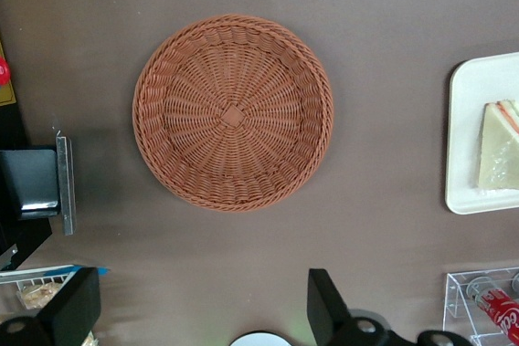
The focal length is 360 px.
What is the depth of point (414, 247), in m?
0.651
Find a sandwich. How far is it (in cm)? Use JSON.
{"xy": [501, 147], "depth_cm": 56.1}
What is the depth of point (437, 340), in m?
0.095
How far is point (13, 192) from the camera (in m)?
0.527
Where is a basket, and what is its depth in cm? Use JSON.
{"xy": [232, 112], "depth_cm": 55.4}
